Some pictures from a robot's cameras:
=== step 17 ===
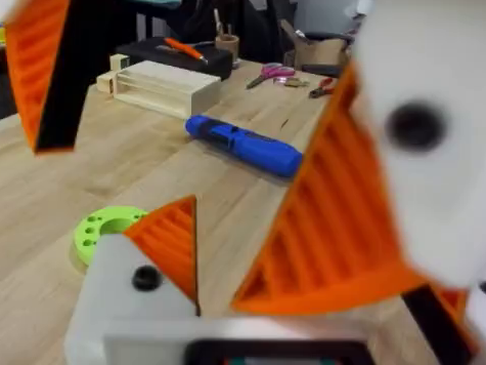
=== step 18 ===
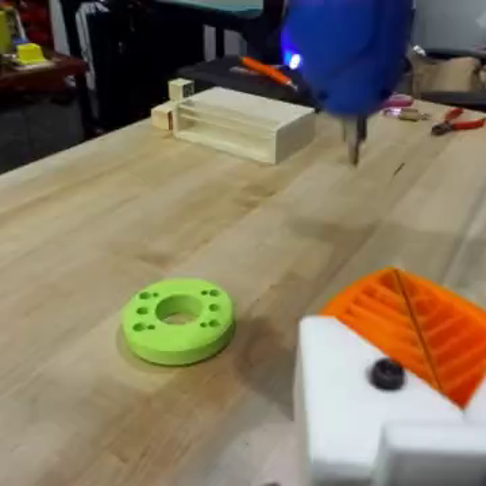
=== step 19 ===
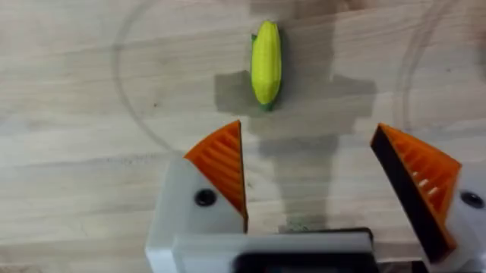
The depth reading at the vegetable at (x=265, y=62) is 29.5 centimetres.
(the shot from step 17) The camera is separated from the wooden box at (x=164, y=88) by 69.4 centimetres.
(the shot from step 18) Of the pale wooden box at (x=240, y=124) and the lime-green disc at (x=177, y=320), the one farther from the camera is the pale wooden box.
